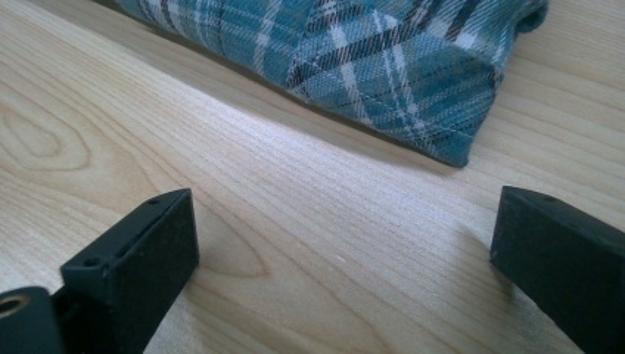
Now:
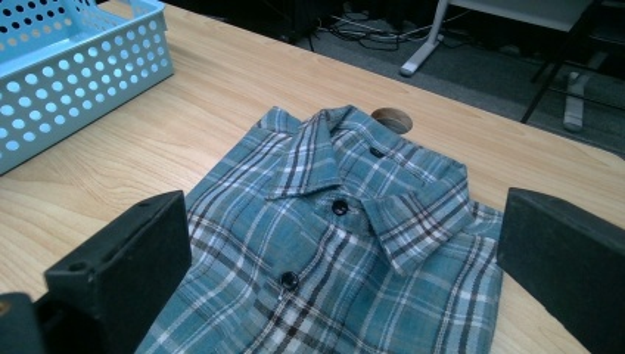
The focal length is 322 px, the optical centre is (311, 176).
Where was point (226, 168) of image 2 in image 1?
out of view
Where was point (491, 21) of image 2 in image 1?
out of view
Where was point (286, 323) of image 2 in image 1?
out of view
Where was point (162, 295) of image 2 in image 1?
on the gripper
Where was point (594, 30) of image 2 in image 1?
out of view
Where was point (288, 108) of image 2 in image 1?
out of view
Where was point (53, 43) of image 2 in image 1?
out of view
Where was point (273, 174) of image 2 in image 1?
out of view
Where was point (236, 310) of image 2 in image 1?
out of view
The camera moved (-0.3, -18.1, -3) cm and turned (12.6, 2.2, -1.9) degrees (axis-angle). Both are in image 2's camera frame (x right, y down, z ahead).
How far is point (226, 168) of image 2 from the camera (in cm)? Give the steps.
In image 1: out of view, so can't triangulate
Estimated depth ~ 27.1 cm
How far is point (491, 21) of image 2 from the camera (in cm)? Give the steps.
In image 1: out of view, so can't triangulate
Estimated depth ~ 181.8 cm
